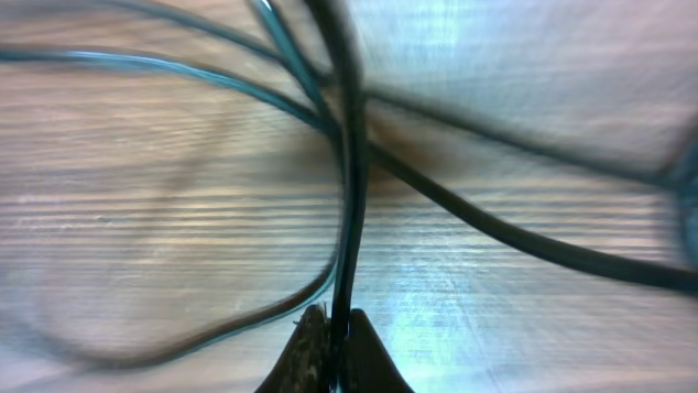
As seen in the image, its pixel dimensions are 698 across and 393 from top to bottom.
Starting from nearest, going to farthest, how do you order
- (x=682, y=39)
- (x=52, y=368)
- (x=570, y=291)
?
(x=682, y=39) → (x=570, y=291) → (x=52, y=368)

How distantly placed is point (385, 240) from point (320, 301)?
0.124 ft

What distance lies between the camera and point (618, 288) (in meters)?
0.132

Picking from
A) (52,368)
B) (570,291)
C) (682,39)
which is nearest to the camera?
(682,39)

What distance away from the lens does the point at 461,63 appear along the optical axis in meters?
0.120

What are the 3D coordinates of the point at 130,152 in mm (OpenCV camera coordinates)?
(-88, -18, 142)

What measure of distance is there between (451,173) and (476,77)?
0.034m

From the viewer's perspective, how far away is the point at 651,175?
0.398 feet

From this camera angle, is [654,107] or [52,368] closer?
[654,107]

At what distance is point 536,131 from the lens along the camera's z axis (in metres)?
0.123

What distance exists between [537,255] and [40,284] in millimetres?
216

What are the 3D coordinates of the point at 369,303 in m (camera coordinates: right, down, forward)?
(0.008, 0.043, 0.145)

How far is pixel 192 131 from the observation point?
137mm

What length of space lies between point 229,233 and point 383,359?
98 millimetres

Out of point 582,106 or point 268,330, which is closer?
point 582,106

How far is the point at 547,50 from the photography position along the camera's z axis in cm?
11.6

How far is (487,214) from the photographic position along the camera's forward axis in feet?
0.430

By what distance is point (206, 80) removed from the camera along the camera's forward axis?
5.19 inches

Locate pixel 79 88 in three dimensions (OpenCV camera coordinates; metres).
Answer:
(-0.107, -0.043, 0.138)

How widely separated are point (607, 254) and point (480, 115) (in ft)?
0.226

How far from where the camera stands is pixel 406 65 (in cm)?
12.3

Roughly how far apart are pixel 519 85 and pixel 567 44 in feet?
0.061
